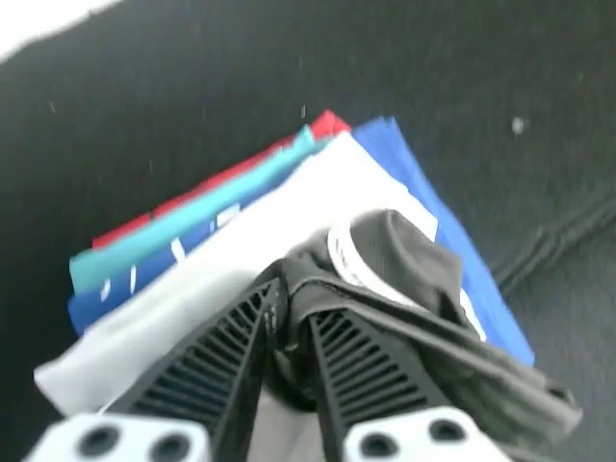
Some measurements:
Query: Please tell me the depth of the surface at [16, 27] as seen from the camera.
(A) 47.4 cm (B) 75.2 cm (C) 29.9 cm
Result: C
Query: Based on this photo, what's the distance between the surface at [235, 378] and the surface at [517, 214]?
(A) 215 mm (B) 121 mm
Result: A
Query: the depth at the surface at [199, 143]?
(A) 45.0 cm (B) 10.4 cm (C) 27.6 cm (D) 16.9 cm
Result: C
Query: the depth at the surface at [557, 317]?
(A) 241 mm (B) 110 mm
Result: A
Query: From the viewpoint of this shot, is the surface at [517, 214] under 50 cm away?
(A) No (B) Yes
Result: B
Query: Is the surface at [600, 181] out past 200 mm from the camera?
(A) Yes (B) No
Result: A
